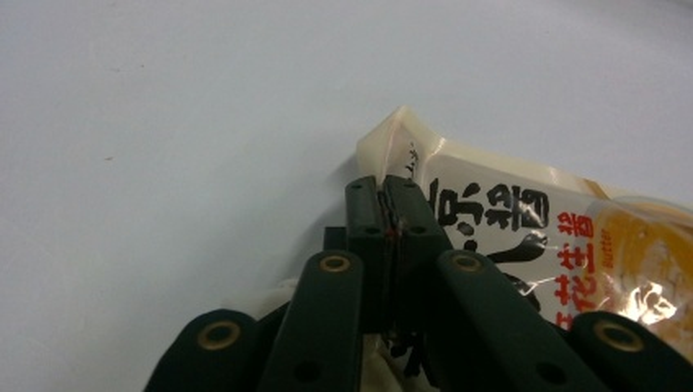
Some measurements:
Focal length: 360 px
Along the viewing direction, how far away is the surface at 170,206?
The depth is 12 cm.
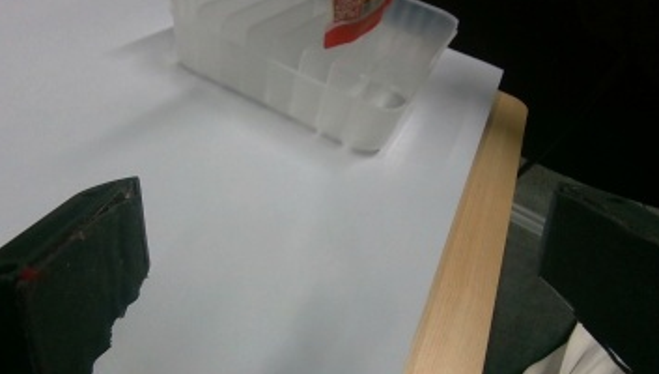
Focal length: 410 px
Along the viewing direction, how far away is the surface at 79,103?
The depth is 30 cm.
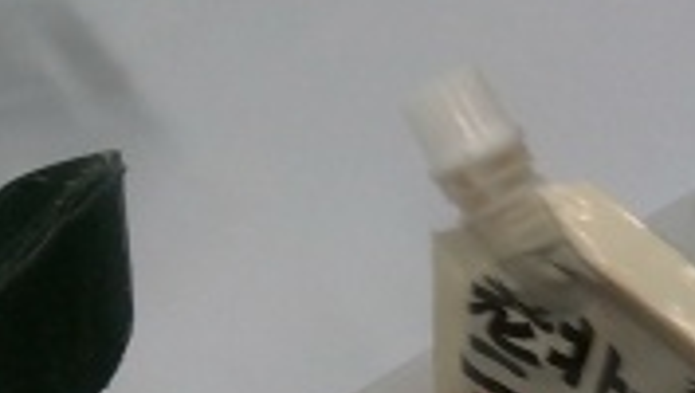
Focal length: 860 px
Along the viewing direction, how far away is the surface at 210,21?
The depth is 49 cm.
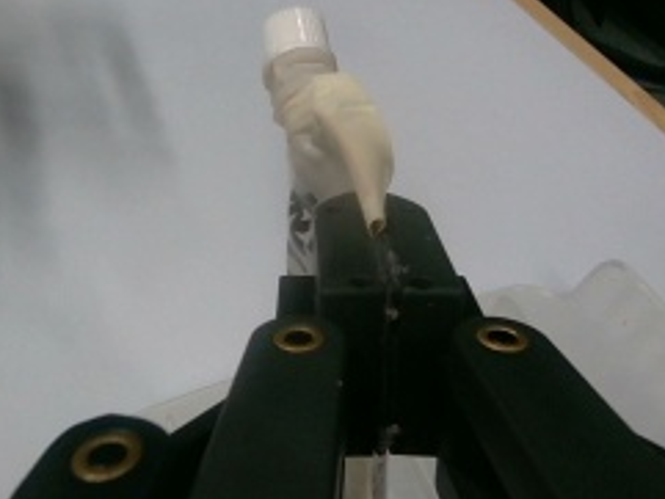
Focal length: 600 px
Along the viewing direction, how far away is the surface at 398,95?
The depth is 47 cm.
